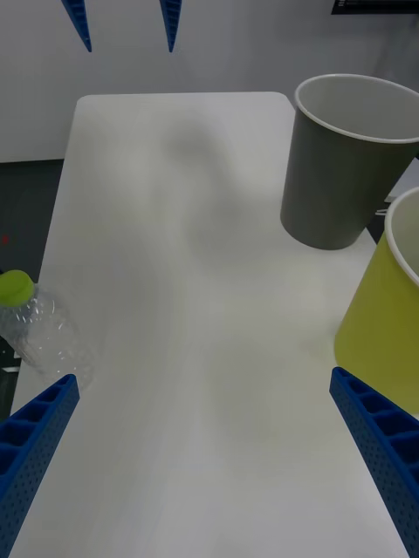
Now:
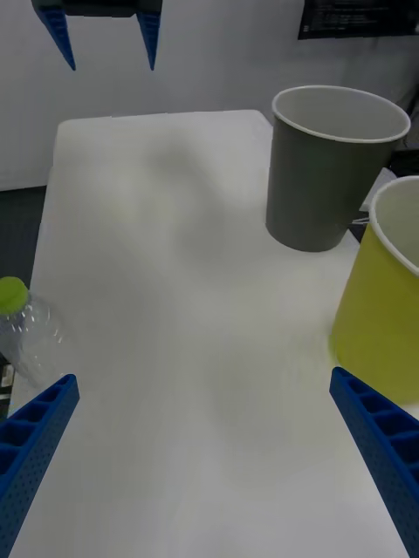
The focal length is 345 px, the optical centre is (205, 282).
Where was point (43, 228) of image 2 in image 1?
[56, 210]
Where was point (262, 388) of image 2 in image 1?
[263, 387]
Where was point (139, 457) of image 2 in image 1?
[137, 447]
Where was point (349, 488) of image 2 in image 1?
[341, 494]
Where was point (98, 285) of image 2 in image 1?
[107, 272]
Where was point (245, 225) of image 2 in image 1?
[260, 217]
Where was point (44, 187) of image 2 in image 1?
[61, 160]
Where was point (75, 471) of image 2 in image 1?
[75, 455]
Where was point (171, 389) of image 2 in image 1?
[173, 382]
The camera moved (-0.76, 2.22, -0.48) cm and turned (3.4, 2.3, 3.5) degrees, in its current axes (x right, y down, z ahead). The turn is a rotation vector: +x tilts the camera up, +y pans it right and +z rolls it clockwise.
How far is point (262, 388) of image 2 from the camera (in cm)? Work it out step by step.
In image 1: (263, 387)
Lens distortion: small
With the camera's turn undone = (263, 387) rotated by (-3.4, -2.3, -3.5) degrees = (257, 406)
Disparity in y = 406 - 388 = 18 px
Pixels from centre = 406 - 282 = 124 px
Depth = (focal length * move down - pixels from centre * move ahead) / disparity = (345 * 2.22 - 124 * (-0.48)) / 18 = (765.9 - (-59.52)) / 18 = 825.42 / 18 = 45.9 cm
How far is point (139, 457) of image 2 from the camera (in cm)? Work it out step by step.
In image 1: (137, 447)
Lens distortion: small
With the camera's turn undone = (137, 447) rotated by (-3.4, -2.3, -3.5) degrees = (131, 479)
Disparity in y = 479 - 457 = 22 px
Pixels from centre = 479 - 282 = 197 px
Depth = (focal length * move down - pixels from centre * move ahead) / disparity = (345 * 2.22 - 197 * (-0.48)) / 22 = (765.9 - (-94.56)) / 22 = 860.46 / 22 = 39.1 cm
